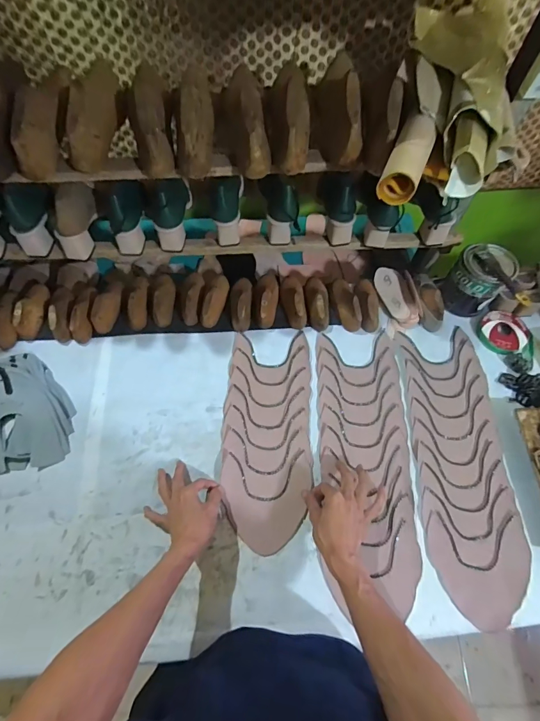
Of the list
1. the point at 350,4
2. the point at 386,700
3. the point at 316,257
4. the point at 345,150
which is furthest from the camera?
the point at 316,257

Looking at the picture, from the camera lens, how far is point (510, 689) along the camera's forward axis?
1183 millimetres

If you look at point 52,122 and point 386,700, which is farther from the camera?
point 52,122

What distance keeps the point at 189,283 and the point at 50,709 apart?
0.69 meters

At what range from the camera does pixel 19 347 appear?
0.79m

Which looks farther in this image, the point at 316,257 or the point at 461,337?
the point at 316,257

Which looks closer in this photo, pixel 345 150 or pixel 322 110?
pixel 345 150

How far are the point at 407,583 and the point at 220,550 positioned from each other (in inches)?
12.45

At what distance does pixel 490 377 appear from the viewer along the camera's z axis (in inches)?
30.46

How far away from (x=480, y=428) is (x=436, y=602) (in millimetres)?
322

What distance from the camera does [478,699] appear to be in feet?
3.85

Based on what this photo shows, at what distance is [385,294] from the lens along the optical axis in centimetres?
84.6

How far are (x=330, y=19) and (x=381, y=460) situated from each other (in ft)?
2.79

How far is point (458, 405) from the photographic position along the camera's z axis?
29.35 inches

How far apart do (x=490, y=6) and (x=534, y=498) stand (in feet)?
2.76

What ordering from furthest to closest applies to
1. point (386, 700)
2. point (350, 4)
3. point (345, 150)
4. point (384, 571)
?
point (350, 4), point (384, 571), point (345, 150), point (386, 700)

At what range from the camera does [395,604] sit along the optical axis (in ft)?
1.97

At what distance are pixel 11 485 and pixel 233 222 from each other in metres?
0.65

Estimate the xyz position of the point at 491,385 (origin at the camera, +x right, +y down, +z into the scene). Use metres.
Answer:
(0.457, 0.052, 0.766)

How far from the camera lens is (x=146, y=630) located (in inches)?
16.32

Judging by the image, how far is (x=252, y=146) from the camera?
54.5 cm

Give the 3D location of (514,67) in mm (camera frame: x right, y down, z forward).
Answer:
(396, -473, 598)

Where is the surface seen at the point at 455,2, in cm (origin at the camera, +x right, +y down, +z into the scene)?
(34.9, -67.1, 69.6)
